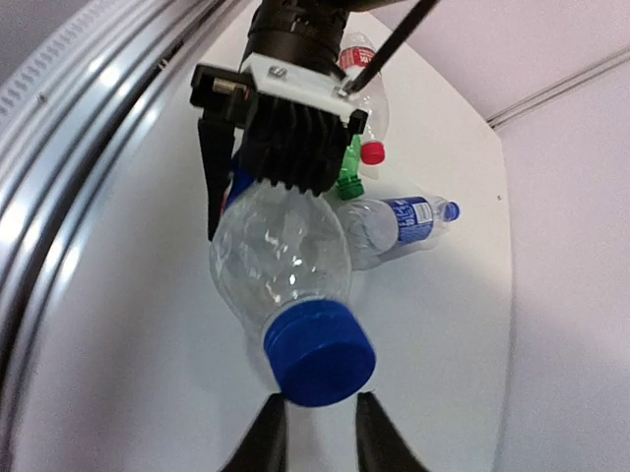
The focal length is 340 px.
- the round blue cap at pixel (319, 355), width
(in millimeters)
- 26 millimeters
- Tell me the distance from the viewpoint to the round blue cap at pixel (319, 355). (in millimeters)
- 79 millimeters
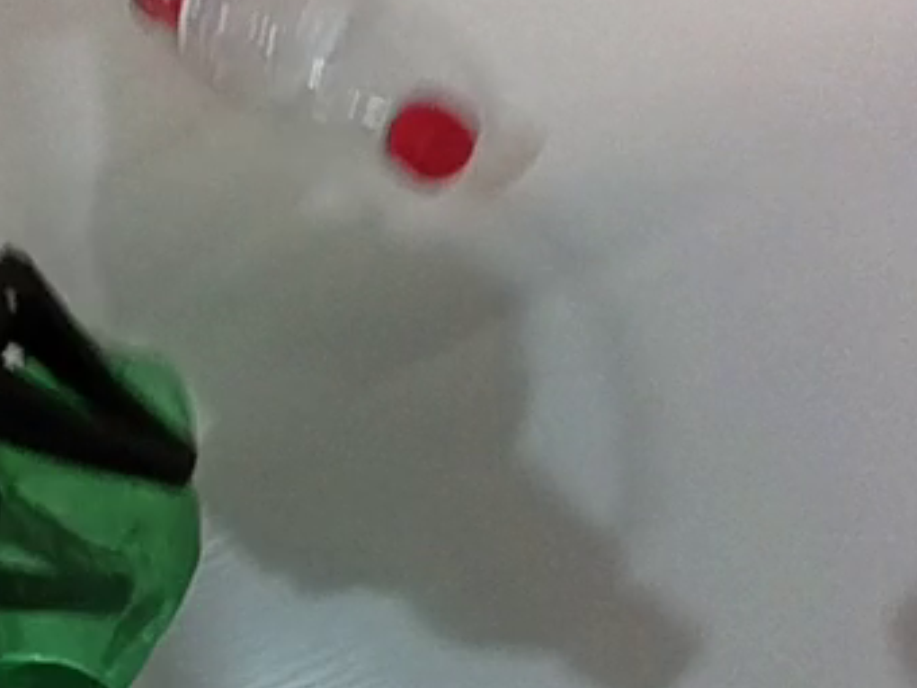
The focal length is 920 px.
- the round red plastic cap at pixel (432, 138), width
(in millimeters)
- 30 millimeters
- Tell me the distance from the viewpoint to the round red plastic cap at pixel (432, 138). (in millimeters)
- 314 millimeters
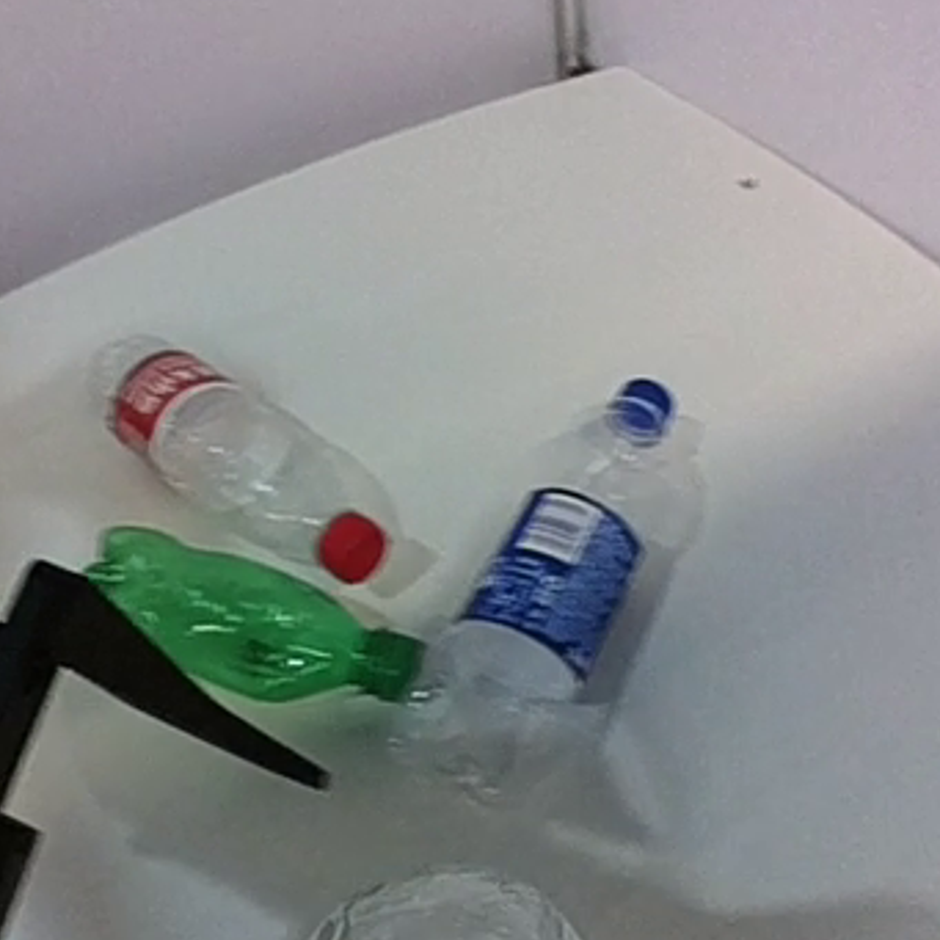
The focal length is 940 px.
- the red-label bottle at pixel (213, 442), width
(in millimeters)
- 67 millimeters
- Tell me the distance from the viewpoint to the red-label bottle at pixel (213, 442). (in millimeters)
- 470 millimeters
